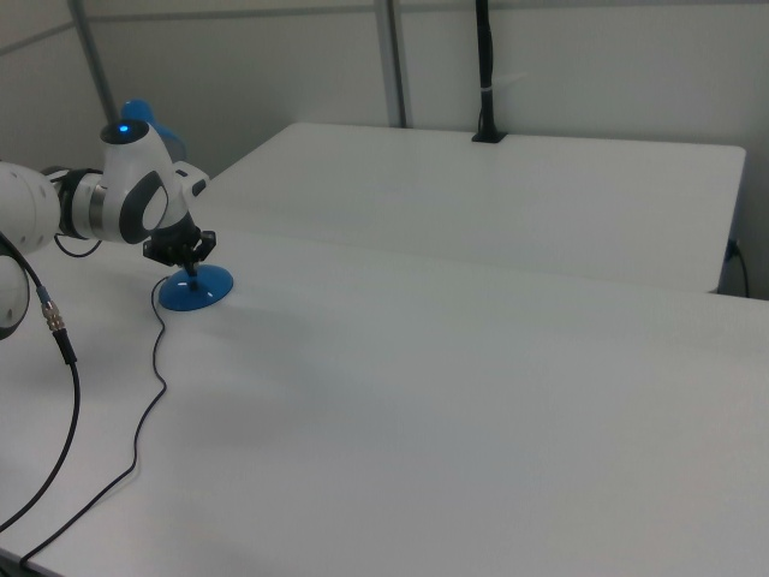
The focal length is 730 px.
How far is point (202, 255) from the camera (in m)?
1.303
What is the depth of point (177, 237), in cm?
121.7
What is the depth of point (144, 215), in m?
1.050
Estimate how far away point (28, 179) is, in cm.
81.4
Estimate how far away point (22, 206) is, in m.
0.790
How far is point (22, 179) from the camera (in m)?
0.805
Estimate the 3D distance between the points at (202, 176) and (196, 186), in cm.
2.1
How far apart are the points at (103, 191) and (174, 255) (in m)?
0.263
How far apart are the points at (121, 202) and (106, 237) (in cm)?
6.4
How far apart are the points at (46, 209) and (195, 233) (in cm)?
43.4
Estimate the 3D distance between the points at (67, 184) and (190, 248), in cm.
27.3
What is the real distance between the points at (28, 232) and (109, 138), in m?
0.283
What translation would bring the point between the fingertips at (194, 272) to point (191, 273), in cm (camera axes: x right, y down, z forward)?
-0.1, 0.3, -1.3
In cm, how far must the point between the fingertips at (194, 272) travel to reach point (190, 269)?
1.8
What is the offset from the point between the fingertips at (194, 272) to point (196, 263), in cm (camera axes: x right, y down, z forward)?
1.2, -1.5, -2.9
